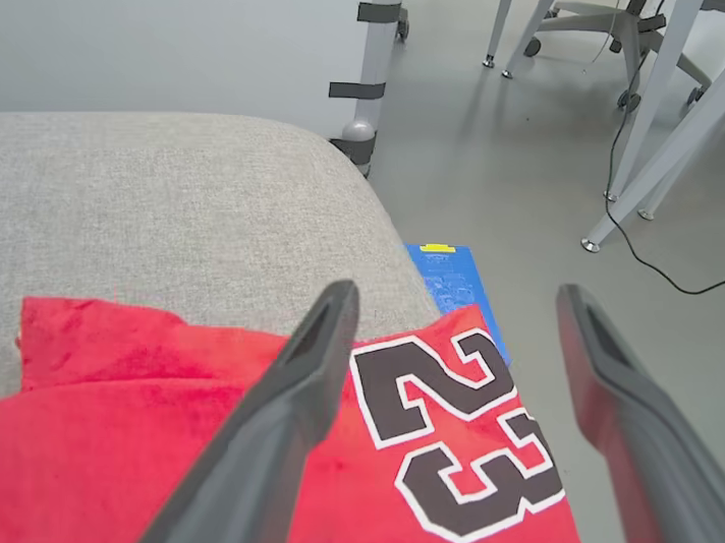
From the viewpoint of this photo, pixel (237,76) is 57.5 cm away.
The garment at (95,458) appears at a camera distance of 18.4 cm.
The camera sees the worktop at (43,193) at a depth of 30.4 cm.
